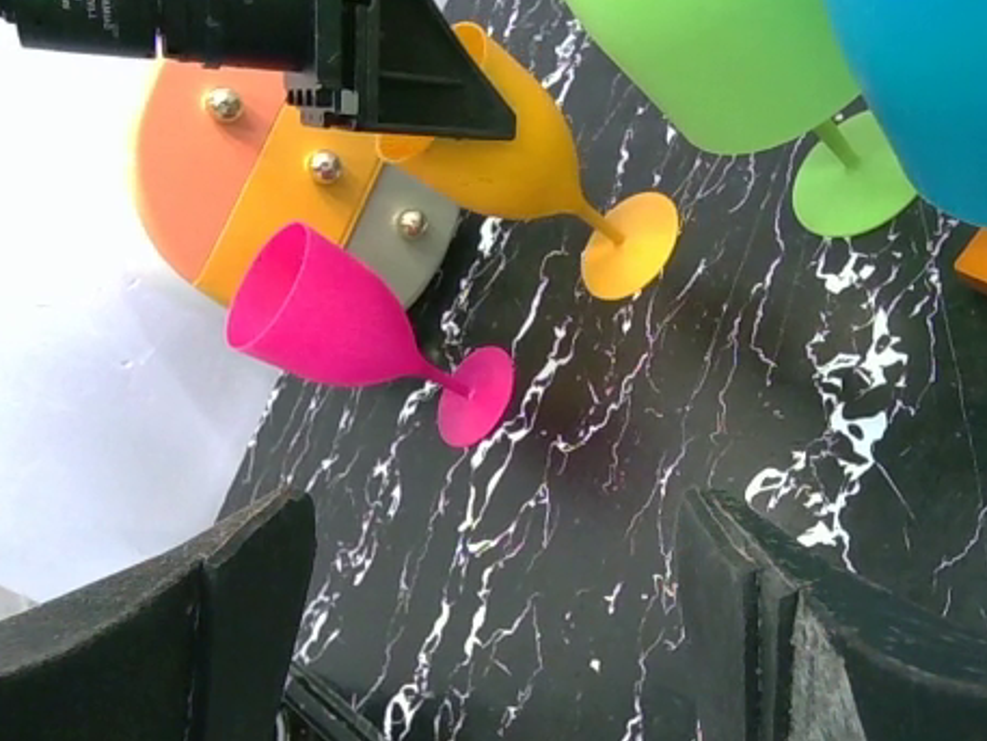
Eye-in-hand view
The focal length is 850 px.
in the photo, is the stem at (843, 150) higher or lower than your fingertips higher
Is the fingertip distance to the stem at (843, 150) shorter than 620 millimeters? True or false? true
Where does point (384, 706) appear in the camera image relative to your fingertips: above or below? below
